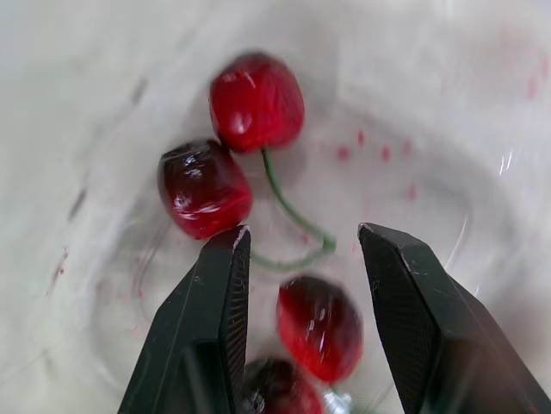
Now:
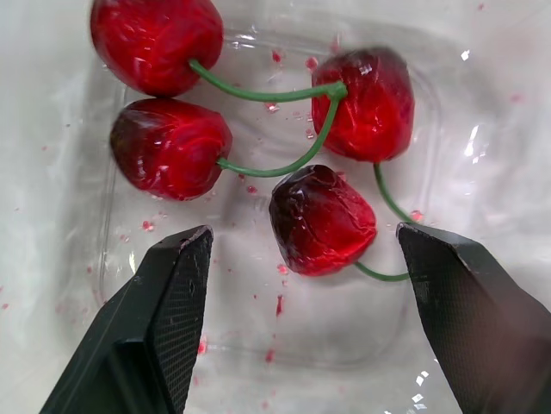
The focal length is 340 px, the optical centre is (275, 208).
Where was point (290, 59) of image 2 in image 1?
[370, 144]
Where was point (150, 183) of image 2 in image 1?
moved
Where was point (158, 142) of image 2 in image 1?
moved
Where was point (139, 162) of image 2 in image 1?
moved
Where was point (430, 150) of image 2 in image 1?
[454, 254]
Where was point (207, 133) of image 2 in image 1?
moved
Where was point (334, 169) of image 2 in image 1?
hidden
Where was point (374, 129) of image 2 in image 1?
moved
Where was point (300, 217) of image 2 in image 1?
moved
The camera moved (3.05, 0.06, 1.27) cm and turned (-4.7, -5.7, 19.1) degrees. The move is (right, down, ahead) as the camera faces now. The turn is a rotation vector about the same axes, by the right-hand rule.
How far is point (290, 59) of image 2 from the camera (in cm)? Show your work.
Same point in image 1: (370, 144)
Lens distortion: small
Corrected for the turn = (370, 144) rotated by (4.7, 5.7, -19.1) degrees = (377, 78)
Parallax in x = 377 − 290 = 87 px
Pixels from centre = 377 − 275 = 102 px
Depth = (focal length × move right − pixels from centre × move ahead) / parallax = (340 × 3.05 − 102 × 1.27) / 87 = (1037 − 129.54) / 87 = 907.46 / 87 = 10.4 cm
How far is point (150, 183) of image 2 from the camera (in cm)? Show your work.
Same point in image 1: it moved, so can't triangulate
Depth by eye ≈ 8.4 cm
